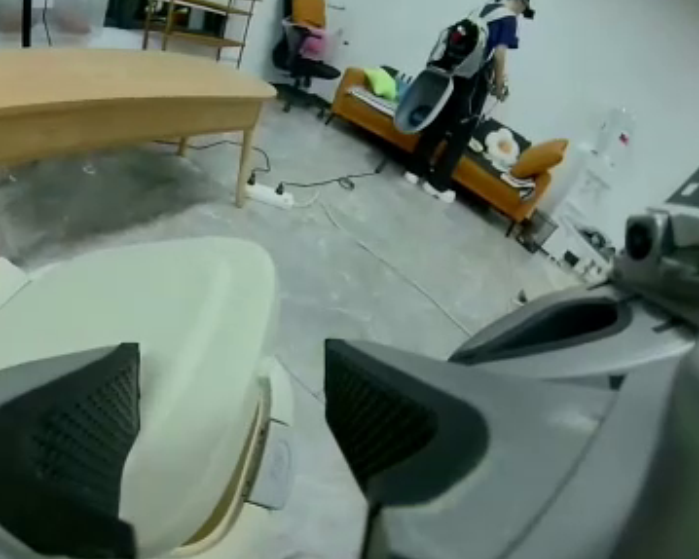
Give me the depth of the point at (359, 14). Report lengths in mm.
Around 2149 mm.
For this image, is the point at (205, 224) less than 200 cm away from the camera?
yes
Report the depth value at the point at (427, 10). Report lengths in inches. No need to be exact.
Maybe 80 in.
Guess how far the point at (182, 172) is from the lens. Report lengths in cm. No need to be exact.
Looks like 99 cm.
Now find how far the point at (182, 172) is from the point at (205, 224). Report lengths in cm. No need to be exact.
Estimated: 33 cm.
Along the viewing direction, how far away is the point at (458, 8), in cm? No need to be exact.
Its depth is about 197 cm.
